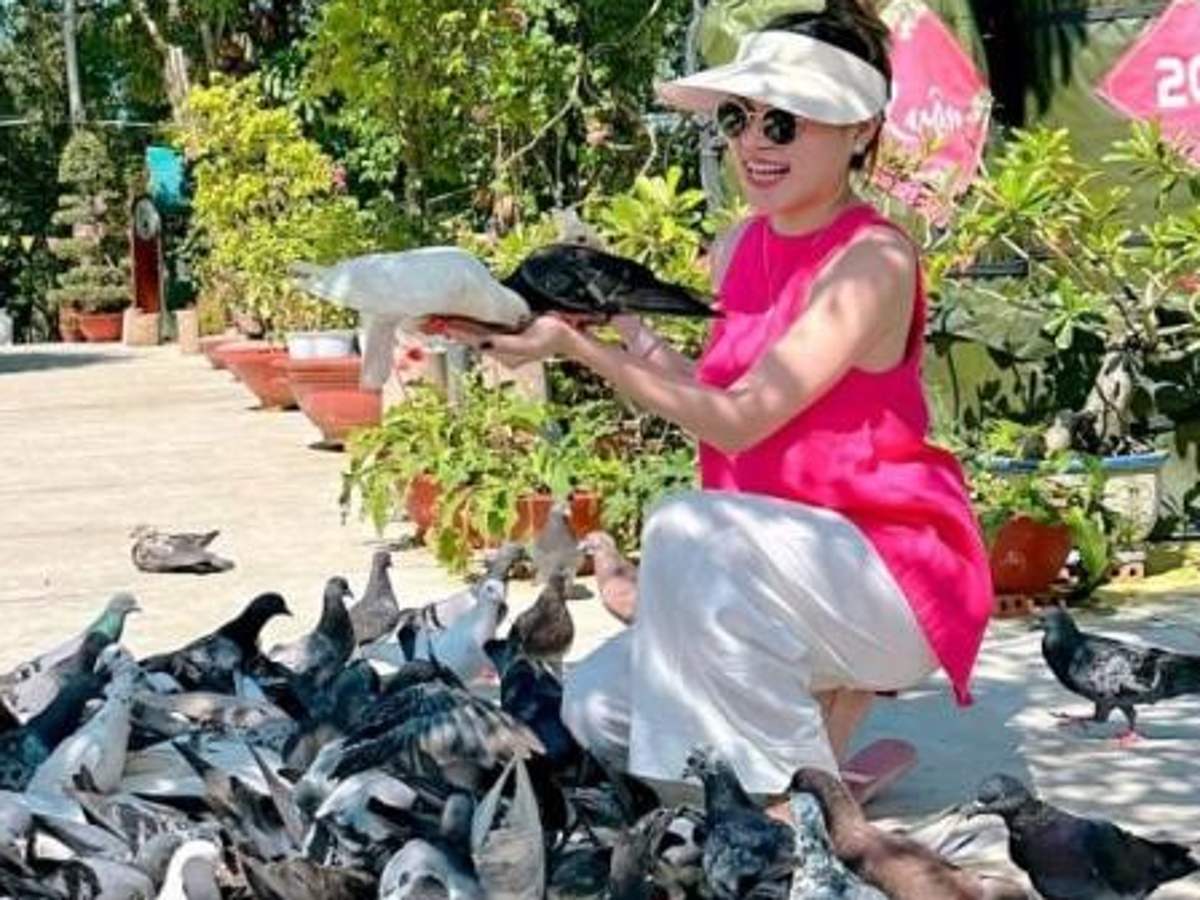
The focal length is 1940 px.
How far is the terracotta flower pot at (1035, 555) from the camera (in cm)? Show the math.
Edge pixels: (1026, 514), (1026, 606)
Actual span ≈ 27.6 cm
Span in pixels = 606 - 514 = 92 px
Depth = focal length · actual span / span in pixels = 1940 · 27.6 / 92 = 582.0 cm
